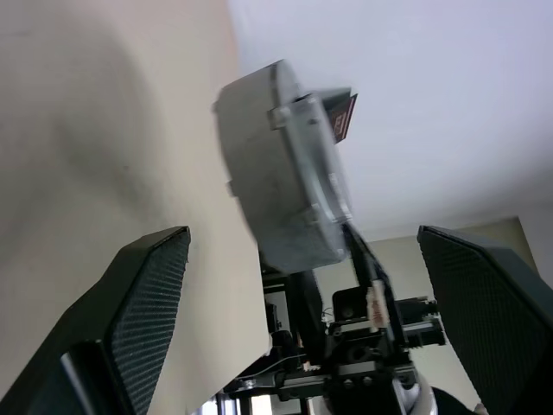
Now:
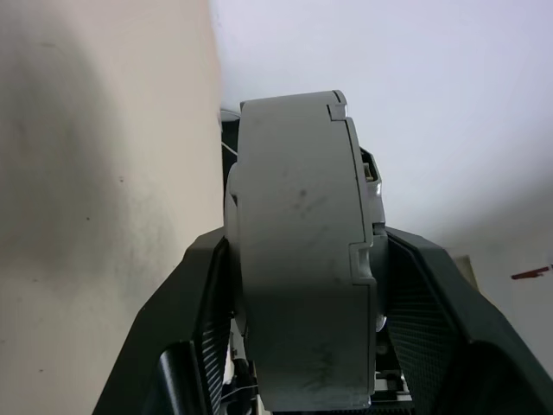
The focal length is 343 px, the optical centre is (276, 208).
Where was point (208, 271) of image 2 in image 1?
on the gripper
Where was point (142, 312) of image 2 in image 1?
on the gripper
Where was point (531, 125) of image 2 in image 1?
out of view
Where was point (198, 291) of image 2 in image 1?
on the gripper
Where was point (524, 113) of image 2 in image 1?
out of view
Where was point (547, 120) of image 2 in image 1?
out of view
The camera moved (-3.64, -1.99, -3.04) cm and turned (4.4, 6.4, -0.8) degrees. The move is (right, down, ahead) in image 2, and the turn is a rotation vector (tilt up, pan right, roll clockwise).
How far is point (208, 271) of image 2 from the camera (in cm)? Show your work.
Same point in image 1: it moves with the camera, so can't triangulate
Estimated depth ~ 7.3 cm
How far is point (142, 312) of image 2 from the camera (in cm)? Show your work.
Same point in image 1: it moves with the camera, so can't triangulate
Estimated depth ~ 6.5 cm
